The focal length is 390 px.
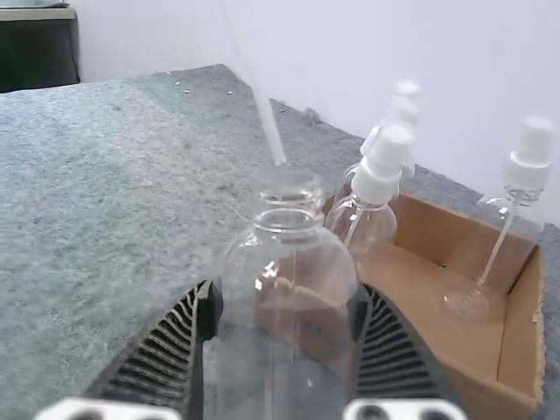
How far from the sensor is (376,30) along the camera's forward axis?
50.2cm

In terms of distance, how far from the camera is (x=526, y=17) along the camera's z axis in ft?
1.272

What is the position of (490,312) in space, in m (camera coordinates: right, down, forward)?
(0.155, 0.078, 0.304)

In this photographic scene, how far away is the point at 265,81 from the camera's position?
0.669 m

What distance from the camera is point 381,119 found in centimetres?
53.8

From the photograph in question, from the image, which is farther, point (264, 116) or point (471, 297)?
point (264, 116)

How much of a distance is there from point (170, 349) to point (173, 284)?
0.669 ft

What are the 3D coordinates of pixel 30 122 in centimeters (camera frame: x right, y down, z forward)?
(-31.6, -10.8, 48.5)

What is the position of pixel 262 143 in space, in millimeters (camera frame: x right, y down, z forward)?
(-33, -87, 513)

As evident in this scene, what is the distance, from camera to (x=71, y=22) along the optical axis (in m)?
1.129

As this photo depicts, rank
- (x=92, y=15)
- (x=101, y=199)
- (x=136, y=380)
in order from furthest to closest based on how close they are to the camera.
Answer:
(x=92, y=15)
(x=101, y=199)
(x=136, y=380)

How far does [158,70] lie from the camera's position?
34.87 inches

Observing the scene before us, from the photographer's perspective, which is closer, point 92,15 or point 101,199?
point 101,199

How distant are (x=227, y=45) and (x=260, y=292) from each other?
68.1 cm

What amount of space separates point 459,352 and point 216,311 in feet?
0.705

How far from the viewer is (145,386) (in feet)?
0.275

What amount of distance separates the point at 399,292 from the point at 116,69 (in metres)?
1.004

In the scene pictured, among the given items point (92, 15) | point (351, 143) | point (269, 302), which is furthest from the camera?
point (92, 15)

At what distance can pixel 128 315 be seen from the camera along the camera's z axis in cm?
26.4

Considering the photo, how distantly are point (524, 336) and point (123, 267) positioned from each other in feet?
0.907

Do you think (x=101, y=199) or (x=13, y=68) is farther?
(x=13, y=68)

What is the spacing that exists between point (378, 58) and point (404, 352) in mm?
487

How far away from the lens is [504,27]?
1.325 ft
